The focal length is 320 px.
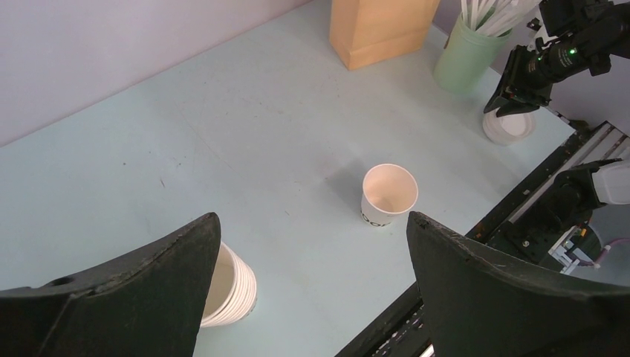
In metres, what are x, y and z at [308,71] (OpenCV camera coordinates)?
(-0.019, -0.257, 0.760)

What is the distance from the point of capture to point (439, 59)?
0.741m

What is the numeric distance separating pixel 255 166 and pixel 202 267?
1.718 ft

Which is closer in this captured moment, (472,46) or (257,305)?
(257,305)

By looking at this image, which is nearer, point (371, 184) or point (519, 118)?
point (371, 184)

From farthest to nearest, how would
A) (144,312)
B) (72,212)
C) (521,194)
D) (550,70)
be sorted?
(521,194)
(72,212)
(550,70)
(144,312)

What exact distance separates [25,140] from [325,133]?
24.14 inches

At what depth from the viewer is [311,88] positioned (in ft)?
2.416

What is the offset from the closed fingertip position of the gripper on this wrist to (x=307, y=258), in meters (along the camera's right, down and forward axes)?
(-0.014, 0.120, 0.412)

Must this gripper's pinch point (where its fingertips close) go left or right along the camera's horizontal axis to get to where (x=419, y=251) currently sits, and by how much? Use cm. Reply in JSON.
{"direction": "right", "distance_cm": 4.4}

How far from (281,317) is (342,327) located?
101mm

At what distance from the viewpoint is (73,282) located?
0.239 feet

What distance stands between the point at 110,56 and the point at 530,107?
82.4 centimetres

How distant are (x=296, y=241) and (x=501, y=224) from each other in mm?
391

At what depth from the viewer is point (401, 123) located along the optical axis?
2.300 ft

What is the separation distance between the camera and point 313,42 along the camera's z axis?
804 mm

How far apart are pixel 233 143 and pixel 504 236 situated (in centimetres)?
55.6

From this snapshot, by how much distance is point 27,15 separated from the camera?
0.526 m

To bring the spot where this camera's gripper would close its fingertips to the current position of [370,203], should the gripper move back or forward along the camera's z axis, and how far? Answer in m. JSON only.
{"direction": "forward", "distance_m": 0.347}

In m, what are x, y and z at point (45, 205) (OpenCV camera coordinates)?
(-0.503, 0.048, 0.586)

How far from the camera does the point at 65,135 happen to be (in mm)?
655

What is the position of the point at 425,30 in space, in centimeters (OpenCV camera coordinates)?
(26.0, -35.8, 75.9)

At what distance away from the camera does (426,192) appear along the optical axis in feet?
2.063

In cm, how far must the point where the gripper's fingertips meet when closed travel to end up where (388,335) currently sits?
44.7

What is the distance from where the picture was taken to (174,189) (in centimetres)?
61.0

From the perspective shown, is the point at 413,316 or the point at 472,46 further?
the point at 472,46

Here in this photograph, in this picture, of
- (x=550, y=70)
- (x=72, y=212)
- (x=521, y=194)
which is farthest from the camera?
(x=521, y=194)
